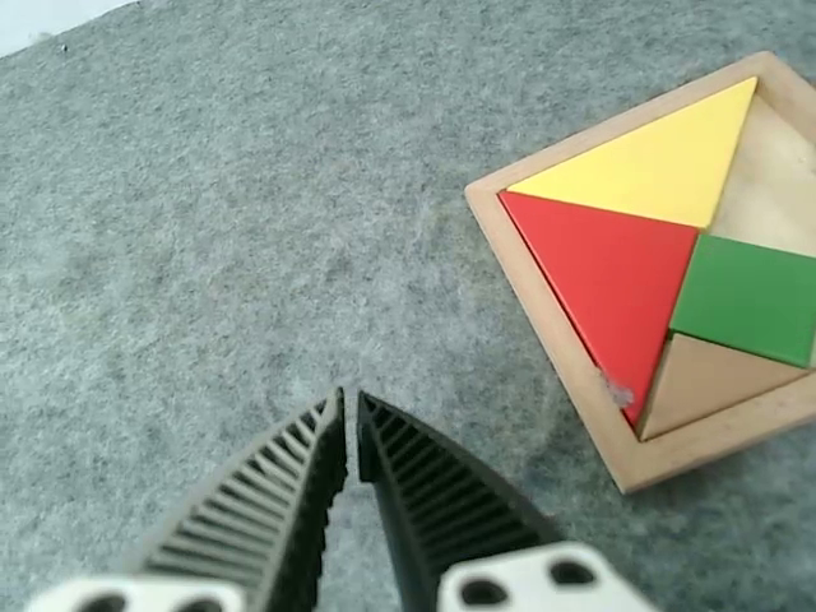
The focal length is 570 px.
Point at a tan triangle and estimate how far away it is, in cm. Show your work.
Position in the image: (704, 376)
Opposite edges: (699, 341), (726, 407)
Size in pixels = √((726 − 699)² + (407 − 341)²) = 71 px
True size ≈ 2.0 cm
Depth = focal length × true size / size in pixels = 570 × 2.0 / 71 = 16.1 cm
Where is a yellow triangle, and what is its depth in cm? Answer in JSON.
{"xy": [664, 171], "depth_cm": 19.6}
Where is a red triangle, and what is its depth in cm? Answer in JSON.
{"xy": [613, 267], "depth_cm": 18.3}
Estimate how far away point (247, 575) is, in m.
0.078
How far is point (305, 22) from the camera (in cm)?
31.9
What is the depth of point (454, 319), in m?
0.202
